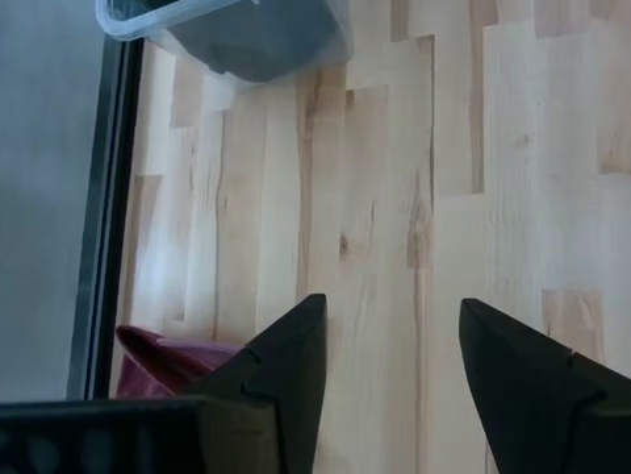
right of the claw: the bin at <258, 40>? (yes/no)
no

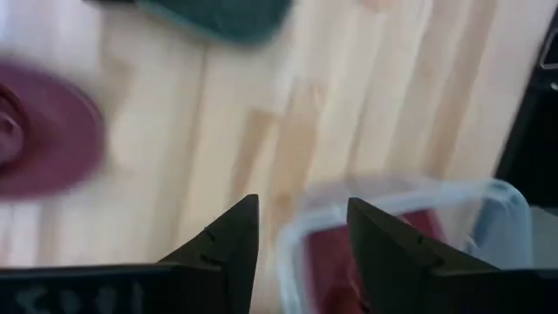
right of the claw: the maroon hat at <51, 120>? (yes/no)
no

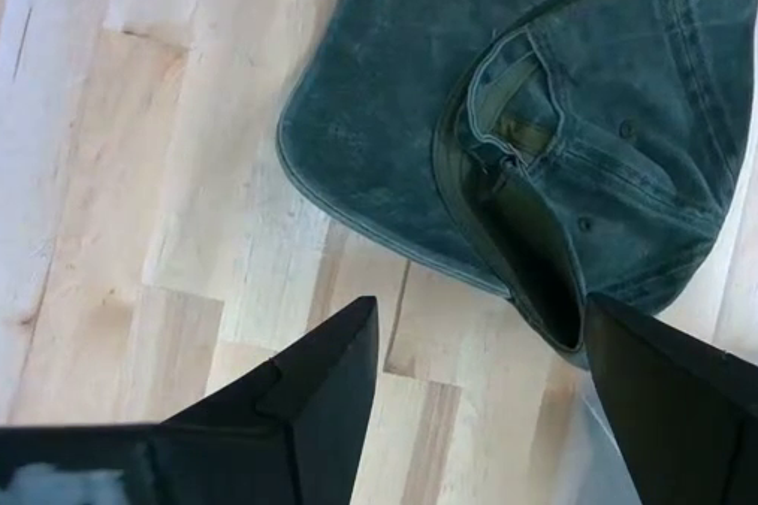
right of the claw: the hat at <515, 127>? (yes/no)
yes

